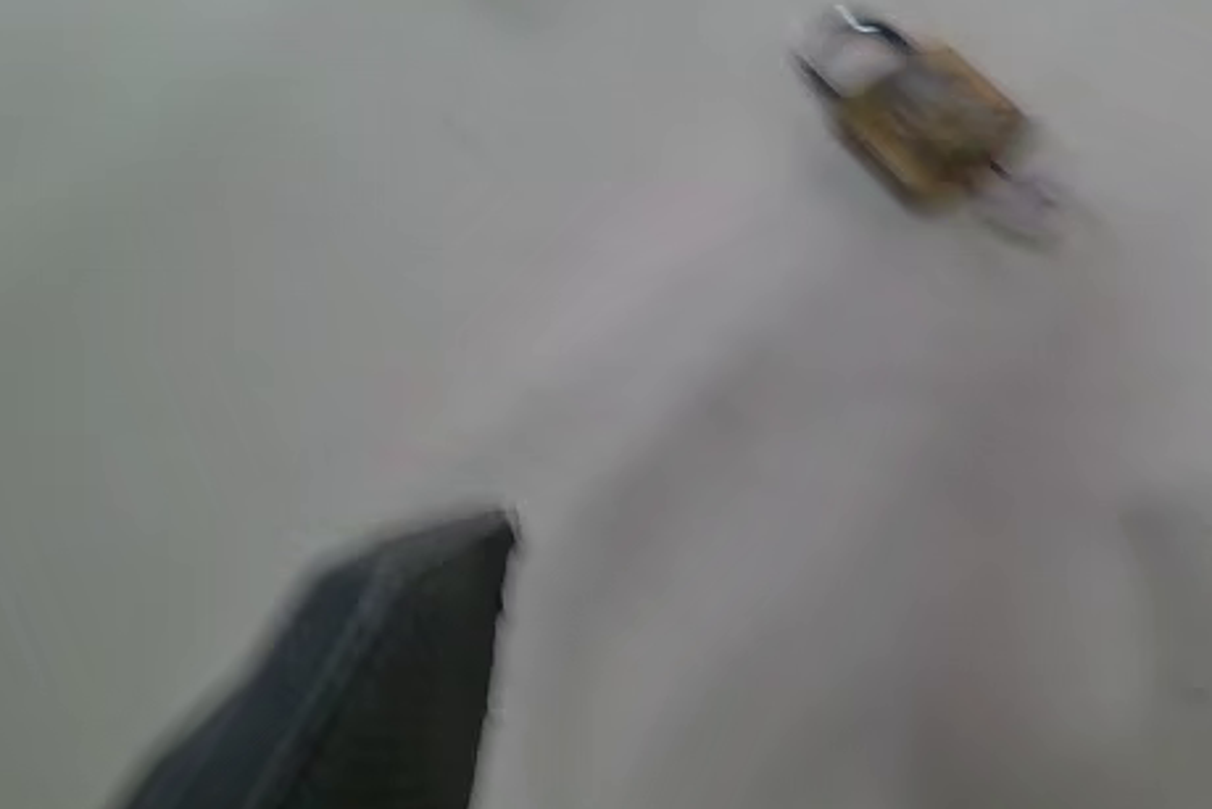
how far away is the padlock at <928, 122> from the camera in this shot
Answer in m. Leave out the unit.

0.159

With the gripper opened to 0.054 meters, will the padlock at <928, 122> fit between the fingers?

yes

